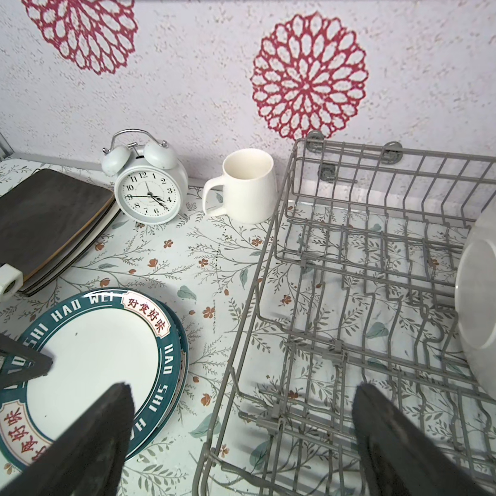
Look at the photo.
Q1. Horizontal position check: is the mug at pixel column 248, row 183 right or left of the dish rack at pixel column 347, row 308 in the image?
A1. Left.

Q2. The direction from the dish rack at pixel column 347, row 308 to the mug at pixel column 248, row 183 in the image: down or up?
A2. Up.

